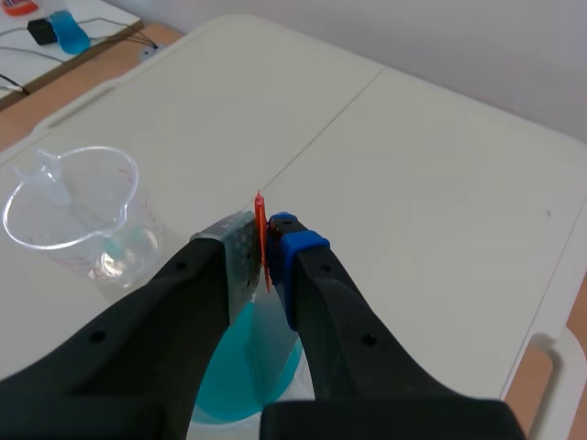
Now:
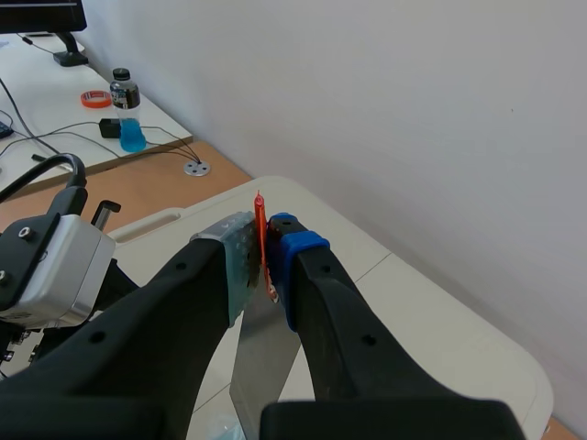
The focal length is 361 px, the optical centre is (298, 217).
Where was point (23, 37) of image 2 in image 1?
out of view
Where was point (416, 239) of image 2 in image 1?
[419, 57]
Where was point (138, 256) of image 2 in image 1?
[76, 137]
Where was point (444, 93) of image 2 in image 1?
out of view
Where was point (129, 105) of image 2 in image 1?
out of view
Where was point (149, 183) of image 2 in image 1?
hidden
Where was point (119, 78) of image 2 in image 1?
out of view
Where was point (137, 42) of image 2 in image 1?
out of view
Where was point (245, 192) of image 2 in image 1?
[190, 41]
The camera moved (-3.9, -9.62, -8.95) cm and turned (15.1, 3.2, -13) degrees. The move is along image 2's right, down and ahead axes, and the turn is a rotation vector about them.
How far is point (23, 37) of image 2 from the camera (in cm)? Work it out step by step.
Match in image 1: out of view, so can't triangulate
Depth by eye ~ 139.9 cm
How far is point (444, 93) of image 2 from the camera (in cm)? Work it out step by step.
Match in image 1: out of view, so can't triangulate
Depth by eye ~ 55.8 cm
